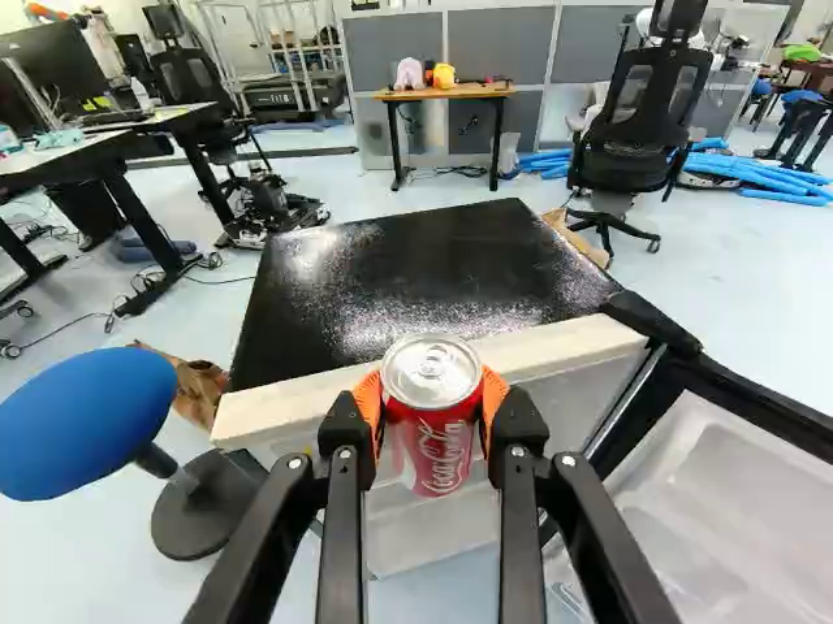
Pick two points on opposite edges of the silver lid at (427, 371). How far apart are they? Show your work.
Real span ≈ 5.5 cm
Endpoints: (380, 371), (480, 371)
Apparent span = 480 - 380 = 100 px
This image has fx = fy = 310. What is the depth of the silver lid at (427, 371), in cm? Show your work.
Depth = focal length * real span / apparent span = 310 * 5.5 / 100 = 17.1 cm
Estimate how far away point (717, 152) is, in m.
2.74
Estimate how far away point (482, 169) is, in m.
2.99
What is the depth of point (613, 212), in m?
1.88
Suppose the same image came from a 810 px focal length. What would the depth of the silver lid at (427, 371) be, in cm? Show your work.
Depth = focal length * real span / apparent span = 810 * 5.5 / 100 = 44.5 cm
